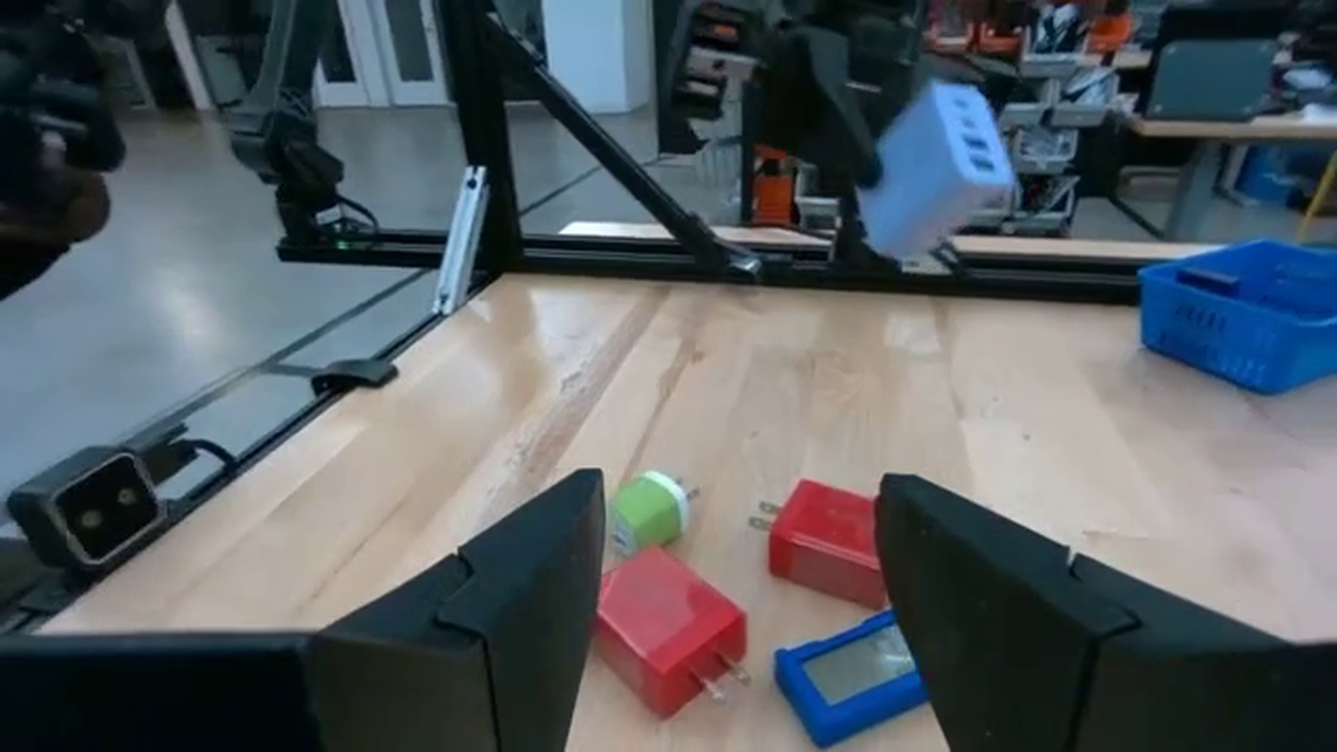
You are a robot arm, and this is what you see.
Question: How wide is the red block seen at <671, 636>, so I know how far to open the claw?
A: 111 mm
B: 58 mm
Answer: B

